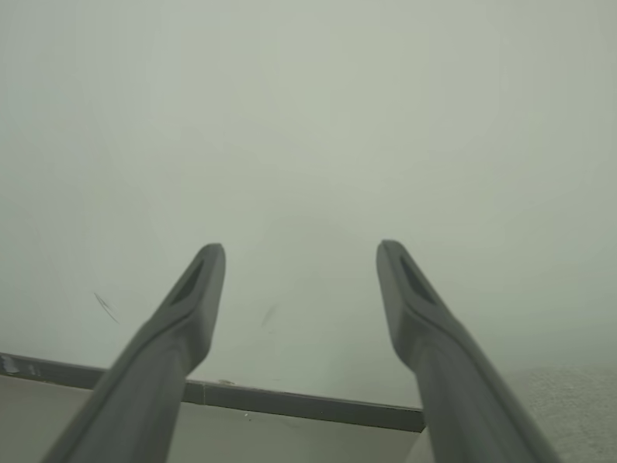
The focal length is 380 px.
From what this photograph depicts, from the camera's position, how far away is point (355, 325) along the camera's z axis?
0.566 meters

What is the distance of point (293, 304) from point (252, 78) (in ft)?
0.991

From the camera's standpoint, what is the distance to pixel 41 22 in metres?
0.465

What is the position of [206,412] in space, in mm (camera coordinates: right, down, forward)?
(-173, 305, 619)

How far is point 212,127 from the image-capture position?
0.488 meters

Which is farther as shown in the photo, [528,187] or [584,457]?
[528,187]

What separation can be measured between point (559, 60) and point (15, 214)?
0.720m

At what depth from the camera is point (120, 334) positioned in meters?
0.603

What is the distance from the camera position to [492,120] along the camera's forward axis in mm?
463

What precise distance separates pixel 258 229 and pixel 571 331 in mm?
450

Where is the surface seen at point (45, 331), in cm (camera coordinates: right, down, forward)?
(-44.8, 16.8, 61.4)

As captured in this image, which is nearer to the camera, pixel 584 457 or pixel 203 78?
pixel 584 457

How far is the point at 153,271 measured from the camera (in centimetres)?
56.0

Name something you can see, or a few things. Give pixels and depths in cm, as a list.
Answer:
- pale wall [281,79]: 46.6 cm

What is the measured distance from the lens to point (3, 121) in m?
0.505

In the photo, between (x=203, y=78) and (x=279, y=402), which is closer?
(x=203, y=78)

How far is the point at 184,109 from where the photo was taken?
0.485 m

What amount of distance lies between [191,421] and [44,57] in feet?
1.832
